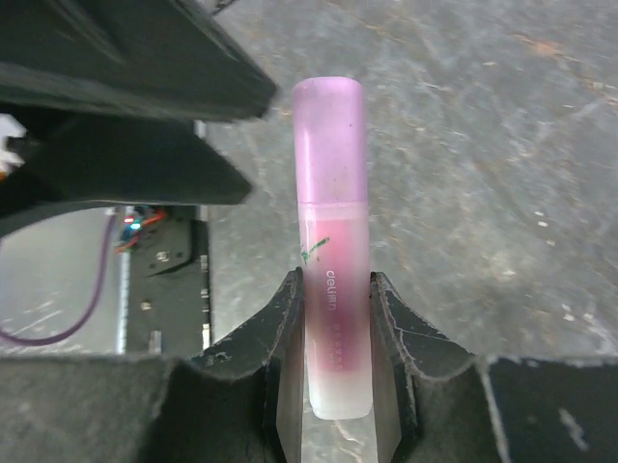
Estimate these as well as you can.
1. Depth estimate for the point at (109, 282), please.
49.5 centimetres
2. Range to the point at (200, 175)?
19.6 centimetres
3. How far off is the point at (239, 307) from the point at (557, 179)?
27.4 centimetres
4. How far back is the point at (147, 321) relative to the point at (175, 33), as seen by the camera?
33.5 centimetres
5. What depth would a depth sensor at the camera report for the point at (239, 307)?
38.1 centimetres
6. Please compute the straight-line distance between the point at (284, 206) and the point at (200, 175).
19.2 centimetres
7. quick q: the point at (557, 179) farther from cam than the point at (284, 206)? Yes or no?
no
